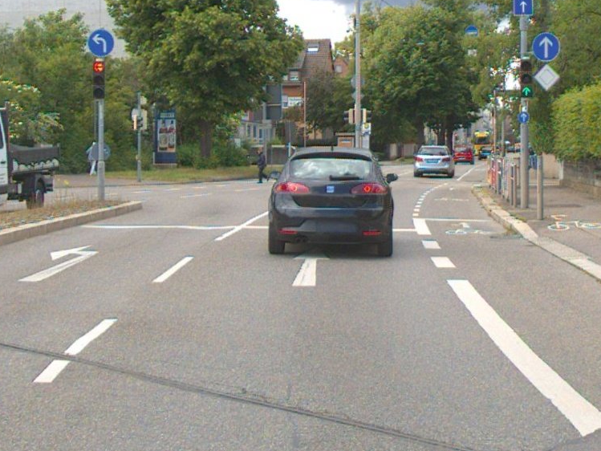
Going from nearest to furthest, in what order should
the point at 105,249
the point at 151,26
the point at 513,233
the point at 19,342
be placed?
the point at 19,342 → the point at 105,249 → the point at 513,233 → the point at 151,26

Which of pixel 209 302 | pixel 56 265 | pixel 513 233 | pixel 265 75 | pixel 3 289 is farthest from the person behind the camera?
pixel 265 75

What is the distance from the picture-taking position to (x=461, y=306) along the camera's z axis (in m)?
12.6

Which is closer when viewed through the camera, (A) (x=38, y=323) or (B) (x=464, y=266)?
(A) (x=38, y=323)

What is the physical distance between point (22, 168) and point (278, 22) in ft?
140

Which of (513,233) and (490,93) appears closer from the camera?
(513,233)

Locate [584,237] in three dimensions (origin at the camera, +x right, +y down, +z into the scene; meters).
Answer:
(4.61, 0.19, 20.89)

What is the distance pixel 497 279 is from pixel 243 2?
176 feet

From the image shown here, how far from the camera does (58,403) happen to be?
25.4 feet

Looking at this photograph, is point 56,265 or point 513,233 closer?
point 56,265

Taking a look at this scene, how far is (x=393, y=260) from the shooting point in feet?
57.0

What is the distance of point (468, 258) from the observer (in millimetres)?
17706

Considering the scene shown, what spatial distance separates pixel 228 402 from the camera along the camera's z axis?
25.9 feet

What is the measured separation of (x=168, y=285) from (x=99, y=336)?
3.88 m

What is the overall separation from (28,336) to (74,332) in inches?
16.6

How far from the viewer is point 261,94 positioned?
68.8m

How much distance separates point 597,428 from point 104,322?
5.34 metres

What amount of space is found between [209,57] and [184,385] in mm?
59155

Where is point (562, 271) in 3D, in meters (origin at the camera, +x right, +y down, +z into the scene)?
(3.21, 0.54, 15.81)

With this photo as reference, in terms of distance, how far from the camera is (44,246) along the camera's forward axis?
63.1ft

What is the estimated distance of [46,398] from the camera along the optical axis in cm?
795

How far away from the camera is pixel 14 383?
8392 millimetres

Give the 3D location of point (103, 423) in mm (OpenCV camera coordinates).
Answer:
(-1079, 1026, 7214)
